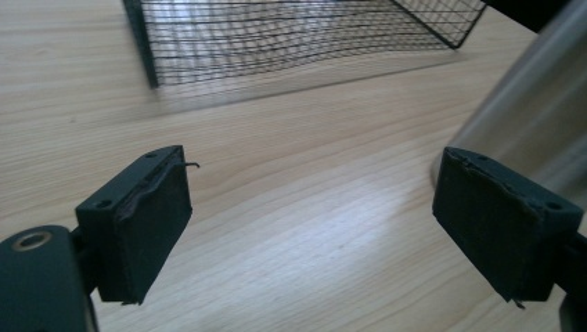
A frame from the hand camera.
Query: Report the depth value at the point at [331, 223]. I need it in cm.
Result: 19.1 cm
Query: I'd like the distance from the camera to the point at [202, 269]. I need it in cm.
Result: 16.1 cm
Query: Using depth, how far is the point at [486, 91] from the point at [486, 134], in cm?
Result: 18.8 cm
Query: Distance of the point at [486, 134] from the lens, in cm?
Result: 17.9 cm
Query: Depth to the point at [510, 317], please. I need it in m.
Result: 0.171 m
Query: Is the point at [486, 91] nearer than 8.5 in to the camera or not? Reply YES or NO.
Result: NO
